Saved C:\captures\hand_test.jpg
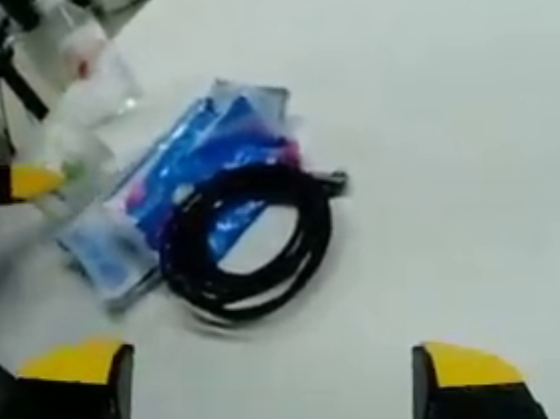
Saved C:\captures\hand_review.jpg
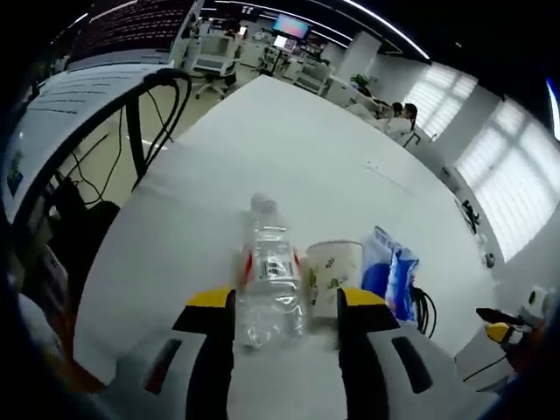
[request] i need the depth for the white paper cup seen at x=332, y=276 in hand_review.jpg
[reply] Approximately 7.0 inches.
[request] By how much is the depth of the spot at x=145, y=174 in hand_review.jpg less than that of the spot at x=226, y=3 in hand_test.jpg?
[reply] 15.0 inches.
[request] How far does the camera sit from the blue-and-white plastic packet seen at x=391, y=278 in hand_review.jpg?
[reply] Approximately 9.0 inches.
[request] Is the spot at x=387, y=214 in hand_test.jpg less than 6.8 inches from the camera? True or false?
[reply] False.
